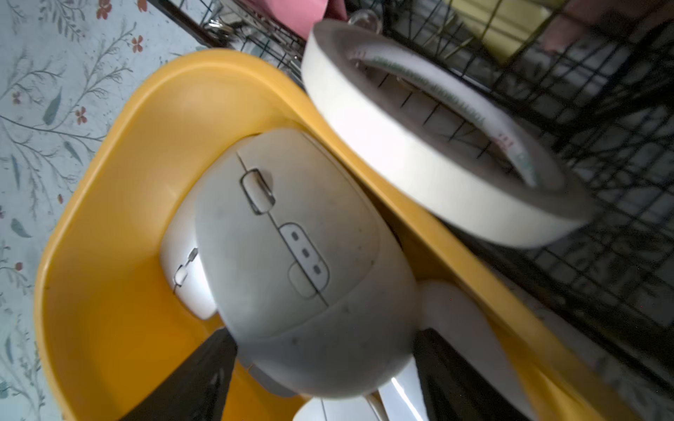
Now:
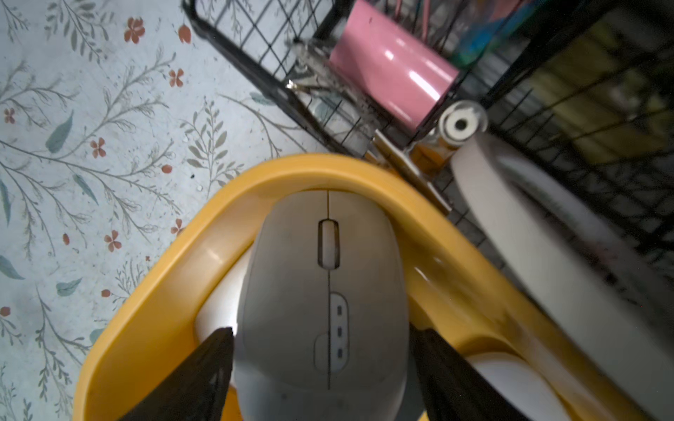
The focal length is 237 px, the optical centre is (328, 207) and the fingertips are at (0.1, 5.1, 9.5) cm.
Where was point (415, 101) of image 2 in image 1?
[308, 12]
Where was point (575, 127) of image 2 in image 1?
[476, 21]
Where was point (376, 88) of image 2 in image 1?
[278, 10]
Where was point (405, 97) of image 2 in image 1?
[301, 11]
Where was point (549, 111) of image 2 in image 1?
[451, 9]
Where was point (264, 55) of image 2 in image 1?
[205, 13]
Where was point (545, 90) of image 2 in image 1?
out of view
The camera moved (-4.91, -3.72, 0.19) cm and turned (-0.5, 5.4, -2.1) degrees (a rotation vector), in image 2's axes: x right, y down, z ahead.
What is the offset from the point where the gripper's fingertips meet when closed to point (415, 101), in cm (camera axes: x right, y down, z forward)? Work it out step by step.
Match in image 1: (308, 12)
Lens distortion: small
With the camera's turn undone = (308, 12) rotated by (0.5, -5.4, 2.1) degrees = (292, 5)
Parallax in x = 292 - 415 = -123 px
Pixels from centre = 292 - 328 = -36 px
Depth = (focal length * move right - pixels from centre * move ahead) / parallax = (237 * (-4.91) - (-36) * 0.19) / (-123) = (-1163.67 - (-6.84)) / (-123) = -1156.83 / (-123) = 9.4 cm
Right of the camera: about 3.5 cm
Down from the camera: about -3.9 cm
From the fingertips = (right, down, depth) - fingertips = (3.5, -3.9, 9.4) - (0.1, 5.1, 9.5) = (3.4, -9.0, -0.1) cm
Between the fingers? no
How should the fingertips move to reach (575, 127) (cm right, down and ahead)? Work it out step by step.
Match in image 1: (476, 21)
Lens distortion: small
With the camera's turn undone = (476, 21) rotated by (0.5, -5.4, 2.1) degrees = (454, 33)
Parallax in x = 454 - 575 = -121 px
Pixels from centre = 454 - 328 = 126 px
Depth = (focal length * move right - pixels from centre * move ahead) / parallax = (237 * (-4.91) - 126 * 0.19) / (-121) = (-1163.67 - 23.94) / (-121) = -1187.61 / (-121) = 9.8 cm
Right of the camera: about 10.3 cm
Down from the camera: about -3.0 cm
From the fingertips = (right, down, depth) - fingertips = (10.3, -3.0, 9.8) - (0.1, 5.1, 9.5) = (10.2, -8.1, 0.3) cm
Between the fingers? no
